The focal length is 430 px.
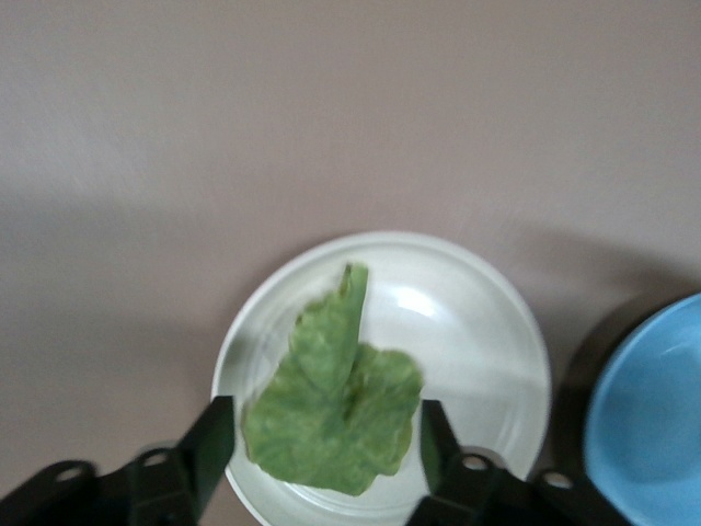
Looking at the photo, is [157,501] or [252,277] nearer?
[157,501]

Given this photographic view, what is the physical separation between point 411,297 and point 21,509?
20.3 centimetres

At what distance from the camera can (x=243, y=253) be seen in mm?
255

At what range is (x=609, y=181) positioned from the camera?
0.276 metres

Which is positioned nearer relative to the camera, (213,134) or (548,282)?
(213,134)

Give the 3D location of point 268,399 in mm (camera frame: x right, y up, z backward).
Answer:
(-50, -78, -251)

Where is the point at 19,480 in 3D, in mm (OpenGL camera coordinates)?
(-200, -127, -252)

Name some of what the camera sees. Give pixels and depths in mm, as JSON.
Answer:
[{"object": "beige plate", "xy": [483, 328], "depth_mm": 263}, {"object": "lettuce", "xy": [334, 410], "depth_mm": 252}]

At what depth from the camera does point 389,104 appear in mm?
257

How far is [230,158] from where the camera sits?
250 millimetres

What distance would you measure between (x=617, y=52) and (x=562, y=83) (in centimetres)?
4.2

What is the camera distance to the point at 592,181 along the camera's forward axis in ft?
0.901

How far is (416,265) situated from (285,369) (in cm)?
10.0

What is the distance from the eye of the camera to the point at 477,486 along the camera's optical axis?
102 mm

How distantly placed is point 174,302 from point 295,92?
0.474ft

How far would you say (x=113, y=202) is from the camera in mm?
245

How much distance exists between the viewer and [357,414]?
254 millimetres

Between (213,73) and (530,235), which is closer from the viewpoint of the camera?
(213,73)
